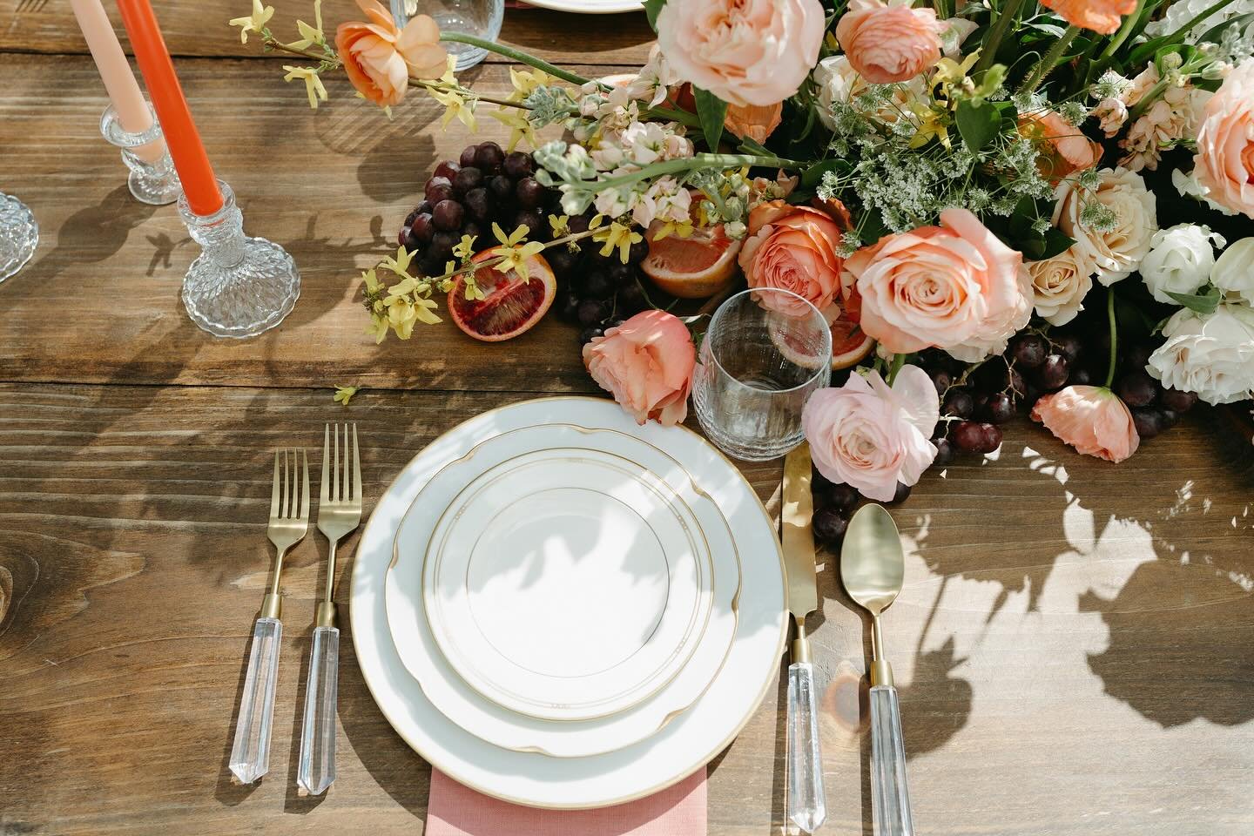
- Do you know how wide the small glass cup near [760, 373] is?
- roughly 3.0 inches
- What's the overall length of the dinner fork near [324, 624]?
- roughly 8.0 inches
- which of the blood orange slice near [503, 300] and the dinner fork near [324, 624] does the camera see from farther away
- the blood orange slice
- Edge to edge, how wide is the white dinner plate near [621, 762]?
- roughly 9.2 inches
- What would you say the width of the blood orange slice near [503, 300] is?
- roughly 2.8 inches
- Please give distance of the blood orange slice near [503, 300] from the dinner fork near [324, 624].
- roughly 9.4 inches
- Find the depth of the glass candlestick holder near [236, 273].
- roughly 30.6 inches
